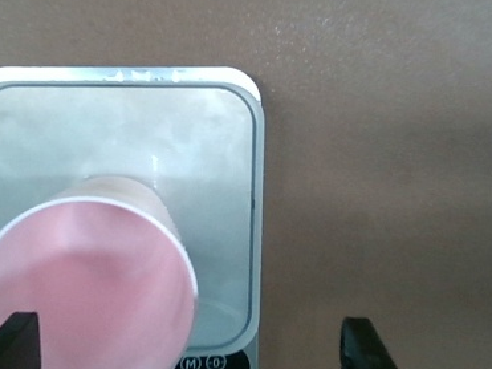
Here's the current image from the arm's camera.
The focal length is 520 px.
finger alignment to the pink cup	53 mm left and 2 mm up.
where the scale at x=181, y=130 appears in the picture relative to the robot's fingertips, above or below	Above.
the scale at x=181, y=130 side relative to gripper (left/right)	Left.
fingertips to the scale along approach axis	91 mm.
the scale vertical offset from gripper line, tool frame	64 mm up.
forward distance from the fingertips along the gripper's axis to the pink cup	88 mm.
